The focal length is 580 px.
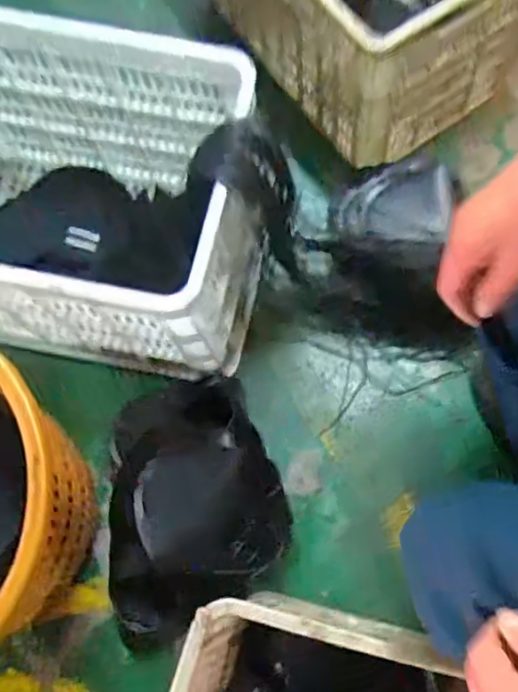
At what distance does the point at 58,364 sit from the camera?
102.7cm

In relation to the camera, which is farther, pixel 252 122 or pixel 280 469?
pixel 280 469

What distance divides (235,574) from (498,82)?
0.958 m

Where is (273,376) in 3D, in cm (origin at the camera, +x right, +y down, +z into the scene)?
(3.5, 6.2, 95.3)

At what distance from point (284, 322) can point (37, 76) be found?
0.486m

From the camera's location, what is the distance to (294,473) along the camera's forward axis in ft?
2.930

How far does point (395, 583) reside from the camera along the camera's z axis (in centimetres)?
81.8

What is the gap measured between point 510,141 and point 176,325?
779 mm

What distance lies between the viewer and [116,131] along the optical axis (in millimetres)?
1012

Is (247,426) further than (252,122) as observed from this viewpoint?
Yes

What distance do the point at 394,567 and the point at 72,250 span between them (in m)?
0.716

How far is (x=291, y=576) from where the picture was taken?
0.827 meters

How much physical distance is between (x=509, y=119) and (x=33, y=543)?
109.5 cm

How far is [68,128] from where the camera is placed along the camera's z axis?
3.410 feet

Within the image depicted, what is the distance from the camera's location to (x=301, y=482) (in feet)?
2.914

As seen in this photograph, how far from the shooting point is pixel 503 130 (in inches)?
44.45

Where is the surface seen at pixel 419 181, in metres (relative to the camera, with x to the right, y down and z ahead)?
(0.258, -0.237, 0.918)

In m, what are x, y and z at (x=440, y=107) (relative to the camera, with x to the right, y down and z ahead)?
(0.325, -0.389, 1.045)

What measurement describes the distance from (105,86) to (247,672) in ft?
2.732

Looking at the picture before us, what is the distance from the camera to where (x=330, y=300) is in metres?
0.952
